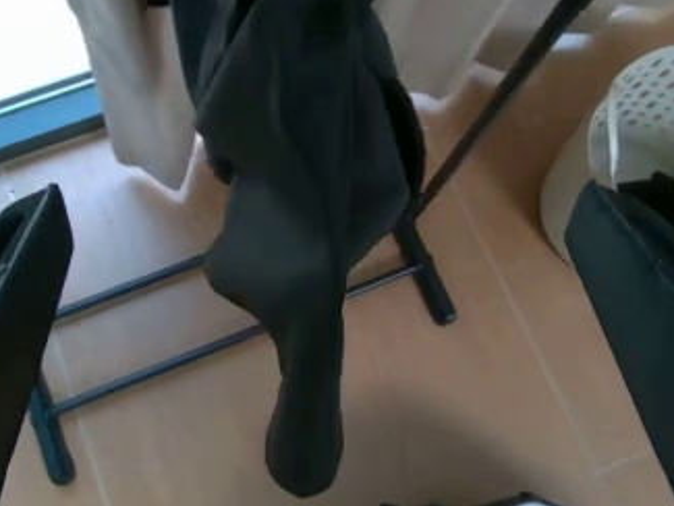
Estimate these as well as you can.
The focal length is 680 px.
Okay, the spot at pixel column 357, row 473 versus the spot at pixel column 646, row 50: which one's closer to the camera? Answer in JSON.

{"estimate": "spot at pixel column 357, row 473"}

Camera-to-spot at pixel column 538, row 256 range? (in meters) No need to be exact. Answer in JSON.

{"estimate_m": 1.4}

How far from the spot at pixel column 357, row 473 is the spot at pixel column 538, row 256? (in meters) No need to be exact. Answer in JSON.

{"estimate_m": 0.6}

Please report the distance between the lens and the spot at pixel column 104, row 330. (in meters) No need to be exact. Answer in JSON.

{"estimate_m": 1.2}

